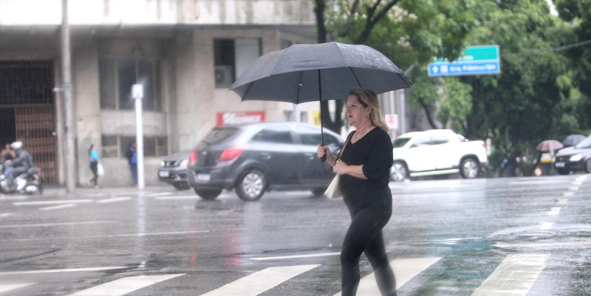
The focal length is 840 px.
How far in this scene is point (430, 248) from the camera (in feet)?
30.2

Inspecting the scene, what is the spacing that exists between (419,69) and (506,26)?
16.5 feet

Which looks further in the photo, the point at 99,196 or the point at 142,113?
the point at 142,113

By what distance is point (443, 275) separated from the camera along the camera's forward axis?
7.38 metres

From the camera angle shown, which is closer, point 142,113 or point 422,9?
point 422,9

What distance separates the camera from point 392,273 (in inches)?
222

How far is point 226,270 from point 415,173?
19.3 m

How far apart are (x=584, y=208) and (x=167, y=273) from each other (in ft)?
25.4

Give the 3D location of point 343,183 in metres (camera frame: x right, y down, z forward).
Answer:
(0.32, 0.23, 5.58)

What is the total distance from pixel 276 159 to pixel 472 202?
163 inches

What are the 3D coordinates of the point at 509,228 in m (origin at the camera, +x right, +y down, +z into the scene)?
(2.80, 1.05, 10.96)

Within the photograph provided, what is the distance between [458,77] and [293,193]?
23.3 m

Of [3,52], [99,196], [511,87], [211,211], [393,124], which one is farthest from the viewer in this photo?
[511,87]

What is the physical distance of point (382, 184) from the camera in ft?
17.8

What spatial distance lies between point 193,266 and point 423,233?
3.53 m

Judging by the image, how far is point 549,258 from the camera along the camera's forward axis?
816 cm

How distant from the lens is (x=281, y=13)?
29229 millimetres

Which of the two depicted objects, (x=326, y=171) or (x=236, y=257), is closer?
(x=236, y=257)

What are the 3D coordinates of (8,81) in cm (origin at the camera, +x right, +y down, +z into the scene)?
(-1013, -233, 2958)

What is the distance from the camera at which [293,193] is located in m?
19.8

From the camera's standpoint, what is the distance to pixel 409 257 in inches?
338

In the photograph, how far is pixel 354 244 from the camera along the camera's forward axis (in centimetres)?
535

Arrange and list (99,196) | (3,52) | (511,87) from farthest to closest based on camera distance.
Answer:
(511,87)
(3,52)
(99,196)
